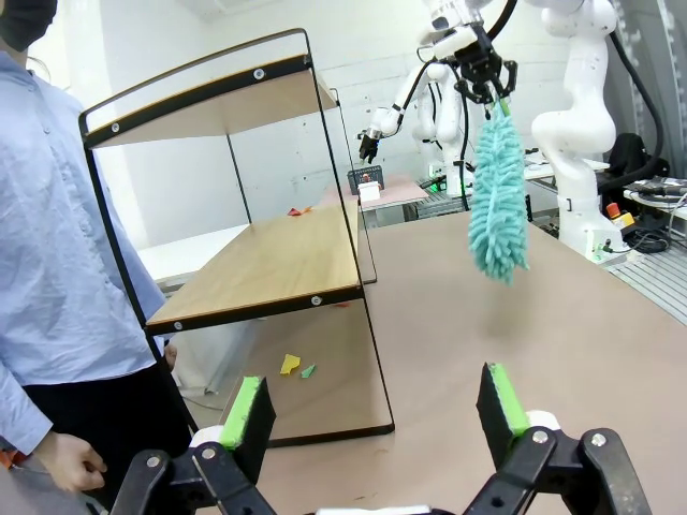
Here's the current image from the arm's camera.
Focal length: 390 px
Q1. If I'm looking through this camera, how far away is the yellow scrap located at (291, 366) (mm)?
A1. roughly 511 millimeters

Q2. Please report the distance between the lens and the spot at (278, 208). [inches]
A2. roughly 141 inches

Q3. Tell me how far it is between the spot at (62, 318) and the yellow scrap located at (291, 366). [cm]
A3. roughly 33 centimeters

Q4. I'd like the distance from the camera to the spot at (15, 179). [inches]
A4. roughly 15 inches

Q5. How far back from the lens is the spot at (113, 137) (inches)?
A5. roughly 11 inches

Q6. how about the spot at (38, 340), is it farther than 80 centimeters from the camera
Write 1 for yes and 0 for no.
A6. 0

